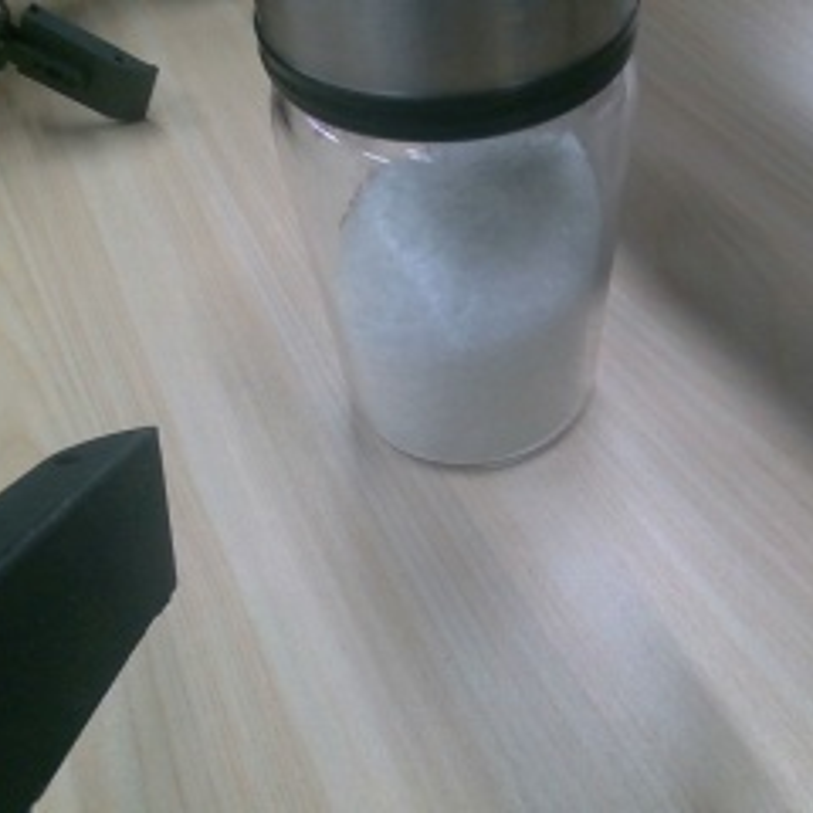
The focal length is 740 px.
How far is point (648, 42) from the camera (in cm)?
27.1
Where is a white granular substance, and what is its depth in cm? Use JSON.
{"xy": [472, 279], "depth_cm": 12.1}
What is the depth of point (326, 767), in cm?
12.7
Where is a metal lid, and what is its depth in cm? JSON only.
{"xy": [408, 69], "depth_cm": 9.4}
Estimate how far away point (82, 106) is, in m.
0.250
